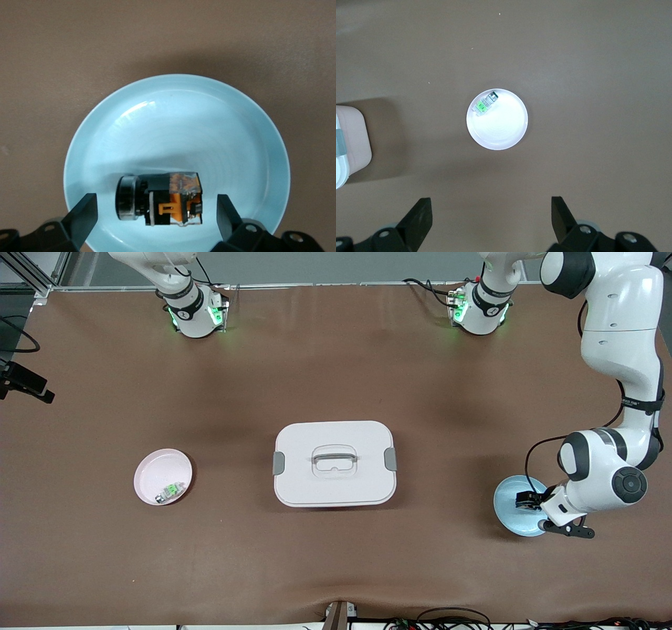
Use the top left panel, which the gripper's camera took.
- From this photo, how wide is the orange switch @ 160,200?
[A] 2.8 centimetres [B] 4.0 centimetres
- B
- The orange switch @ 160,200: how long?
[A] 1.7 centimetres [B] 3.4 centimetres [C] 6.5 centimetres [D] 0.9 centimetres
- C
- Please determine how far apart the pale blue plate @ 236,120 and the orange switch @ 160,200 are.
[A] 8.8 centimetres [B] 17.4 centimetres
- A
